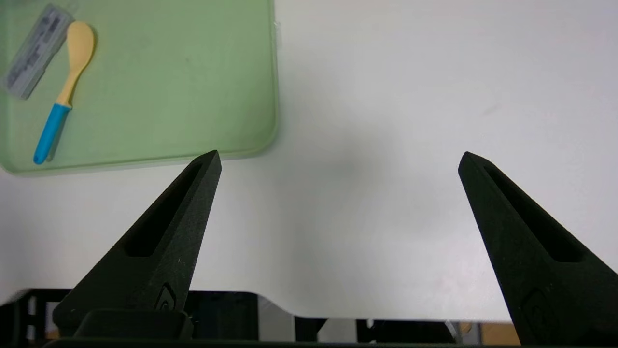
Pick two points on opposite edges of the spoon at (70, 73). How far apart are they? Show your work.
True span ≈ 15.2 cm
Edge pixels: (52, 144), (84, 23)
Apparent span = sqrt((84 - 52)^2 + (144 - 23)^2) = 125 px
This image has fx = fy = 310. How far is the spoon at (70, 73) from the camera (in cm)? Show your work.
Distance from the camera = focal length * true span / apparent span = 310 * 15.2 / 125 = 37.7 cm
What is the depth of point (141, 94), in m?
0.364
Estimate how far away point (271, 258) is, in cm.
32.4
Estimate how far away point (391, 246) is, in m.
0.298
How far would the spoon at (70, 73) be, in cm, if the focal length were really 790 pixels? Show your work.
Distance from the camera = focal length * true span / apparent span = 790 * 15.2 / 125 = 96.1 cm
